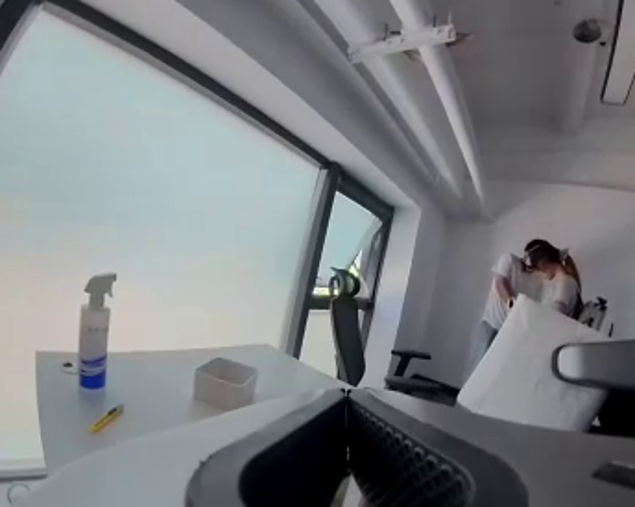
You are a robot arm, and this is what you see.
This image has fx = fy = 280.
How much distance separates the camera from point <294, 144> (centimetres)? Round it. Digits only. 139
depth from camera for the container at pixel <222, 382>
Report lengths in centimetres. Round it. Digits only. 56
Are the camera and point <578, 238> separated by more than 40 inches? Yes
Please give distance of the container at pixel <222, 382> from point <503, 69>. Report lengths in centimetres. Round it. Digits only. 287
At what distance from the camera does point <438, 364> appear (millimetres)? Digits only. 2600
